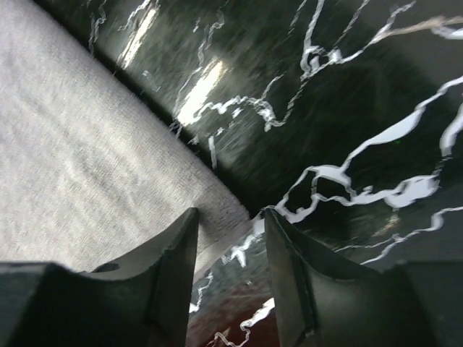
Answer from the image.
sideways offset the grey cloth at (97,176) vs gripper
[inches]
Left: 3.3in
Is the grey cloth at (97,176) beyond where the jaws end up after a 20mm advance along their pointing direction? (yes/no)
Yes
